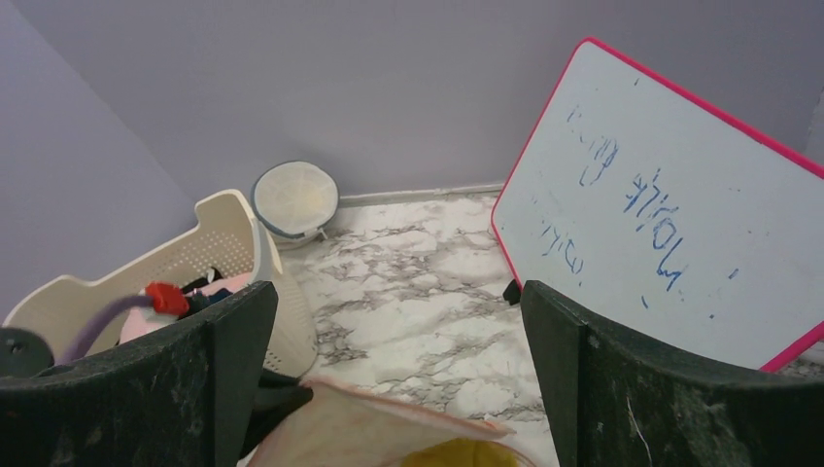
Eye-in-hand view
Question: What forward advance puts the fingertips level with the whiteboard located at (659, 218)? Give it in centimetres.
Answer: 16.8 cm

Question: So is the whiteboard left of the fingers, or right of them?
Answer: right

